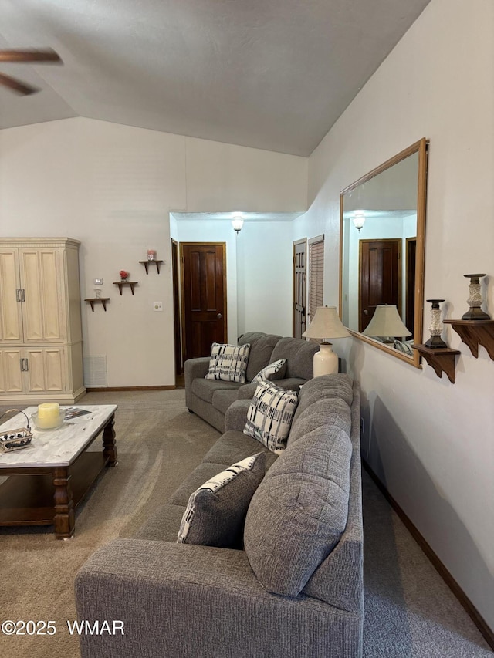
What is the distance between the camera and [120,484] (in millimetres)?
3262

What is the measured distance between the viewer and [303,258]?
635cm

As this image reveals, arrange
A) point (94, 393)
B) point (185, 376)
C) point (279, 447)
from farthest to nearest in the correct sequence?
point (94, 393) > point (185, 376) > point (279, 447)

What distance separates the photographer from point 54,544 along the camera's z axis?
256 centimetres

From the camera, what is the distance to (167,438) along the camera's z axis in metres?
4.16

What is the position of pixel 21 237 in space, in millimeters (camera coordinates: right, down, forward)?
(-2558, -1035, 5242)

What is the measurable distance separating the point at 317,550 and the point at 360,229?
2.74 meters

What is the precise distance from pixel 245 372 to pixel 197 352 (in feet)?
10.2

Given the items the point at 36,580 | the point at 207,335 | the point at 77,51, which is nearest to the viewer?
the point at 36,580

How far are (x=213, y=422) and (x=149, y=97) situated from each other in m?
3.20

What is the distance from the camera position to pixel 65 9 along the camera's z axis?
3.01m

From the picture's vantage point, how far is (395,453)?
2855mm

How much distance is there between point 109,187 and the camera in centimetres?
570

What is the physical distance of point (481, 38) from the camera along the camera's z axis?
1.83 m

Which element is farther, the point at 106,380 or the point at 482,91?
the point at 106,380

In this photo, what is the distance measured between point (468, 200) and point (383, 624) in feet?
5.95

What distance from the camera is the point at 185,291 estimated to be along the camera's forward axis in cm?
735

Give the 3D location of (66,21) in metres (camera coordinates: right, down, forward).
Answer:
(-1.25, -2.13, 3.20)

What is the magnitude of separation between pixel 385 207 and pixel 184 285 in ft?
15.5

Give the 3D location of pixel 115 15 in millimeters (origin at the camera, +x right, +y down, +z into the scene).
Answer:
(-842, -2010, 2951)

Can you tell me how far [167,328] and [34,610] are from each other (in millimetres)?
4104

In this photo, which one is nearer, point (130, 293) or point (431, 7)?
point (431, 7)

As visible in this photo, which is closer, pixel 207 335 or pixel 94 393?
pixel 94 393
